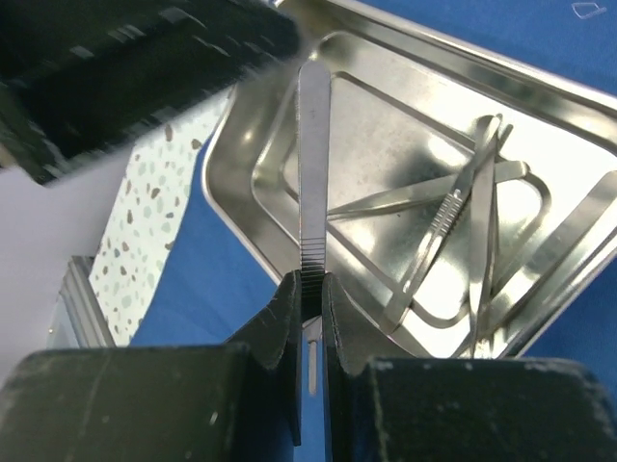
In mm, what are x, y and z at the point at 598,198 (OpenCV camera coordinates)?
(123, -17, 164)

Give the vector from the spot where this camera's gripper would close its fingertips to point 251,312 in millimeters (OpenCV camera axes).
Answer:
(-50, 42, 151)

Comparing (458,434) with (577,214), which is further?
(577,214)

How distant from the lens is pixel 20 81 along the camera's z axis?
0.308 feet

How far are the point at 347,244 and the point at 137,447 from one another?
22.1 centimetres

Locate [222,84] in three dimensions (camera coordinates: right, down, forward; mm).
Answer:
(-29, -47, 115)

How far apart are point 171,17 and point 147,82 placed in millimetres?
19

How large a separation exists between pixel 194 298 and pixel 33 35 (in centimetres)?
28.7

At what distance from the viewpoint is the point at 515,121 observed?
0.188 meters

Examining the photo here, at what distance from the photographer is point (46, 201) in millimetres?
514

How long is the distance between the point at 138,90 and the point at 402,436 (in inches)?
4.41

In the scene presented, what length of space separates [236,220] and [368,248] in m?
0.093

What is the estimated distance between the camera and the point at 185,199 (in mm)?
389

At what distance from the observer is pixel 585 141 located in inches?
6.64

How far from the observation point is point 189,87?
0.366 ft

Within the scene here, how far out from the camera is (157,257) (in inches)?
16.59

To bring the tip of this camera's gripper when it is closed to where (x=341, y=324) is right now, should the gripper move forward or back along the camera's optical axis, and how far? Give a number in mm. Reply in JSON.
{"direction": "back", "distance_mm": 57}

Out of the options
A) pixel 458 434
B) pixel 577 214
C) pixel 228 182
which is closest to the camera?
pixel 458 434

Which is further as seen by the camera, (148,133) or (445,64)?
(445,64)

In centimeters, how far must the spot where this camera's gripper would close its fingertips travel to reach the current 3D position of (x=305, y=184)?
4.3

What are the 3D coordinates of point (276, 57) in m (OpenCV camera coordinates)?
(-0.013, -0.057, 0.119)

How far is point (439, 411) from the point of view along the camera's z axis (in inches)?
1.20

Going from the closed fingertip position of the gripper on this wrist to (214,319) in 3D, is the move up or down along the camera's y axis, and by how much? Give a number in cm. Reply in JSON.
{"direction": "down", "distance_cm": 5.5}

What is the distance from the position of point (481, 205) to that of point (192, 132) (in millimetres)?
302

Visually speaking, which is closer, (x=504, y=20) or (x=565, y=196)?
(x=565, y=196)

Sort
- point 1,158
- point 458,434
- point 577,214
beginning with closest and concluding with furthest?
1. point 458,434
2. point 1,158
3. point 577,214

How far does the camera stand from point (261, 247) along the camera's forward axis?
9.83 inches
